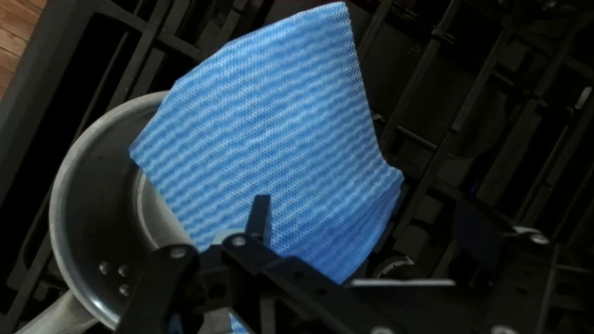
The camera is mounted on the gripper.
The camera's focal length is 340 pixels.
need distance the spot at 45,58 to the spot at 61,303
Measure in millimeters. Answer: 179
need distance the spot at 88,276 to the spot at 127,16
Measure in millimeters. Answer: 187
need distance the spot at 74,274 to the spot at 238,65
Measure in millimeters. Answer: 150
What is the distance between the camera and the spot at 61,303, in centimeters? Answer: 19.7
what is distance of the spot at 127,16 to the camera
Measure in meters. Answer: 0.257
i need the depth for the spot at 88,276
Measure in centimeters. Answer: 20.1
